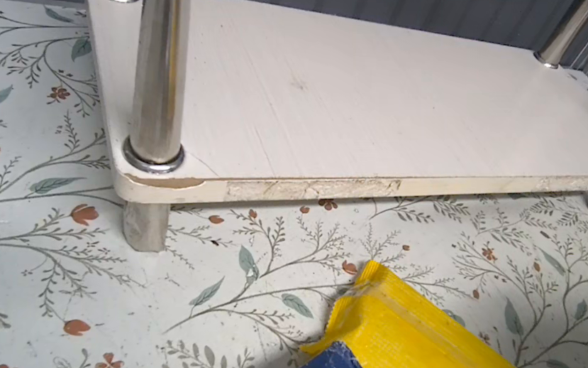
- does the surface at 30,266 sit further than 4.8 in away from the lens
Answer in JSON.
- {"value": true}
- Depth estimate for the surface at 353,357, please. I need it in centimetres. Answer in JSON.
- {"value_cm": 24.3}
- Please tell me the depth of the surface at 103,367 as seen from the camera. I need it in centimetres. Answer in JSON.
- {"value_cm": 23.2}
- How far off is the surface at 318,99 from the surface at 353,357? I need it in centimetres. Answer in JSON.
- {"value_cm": 17.1}
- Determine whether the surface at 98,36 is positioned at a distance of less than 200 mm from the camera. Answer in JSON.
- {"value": false}
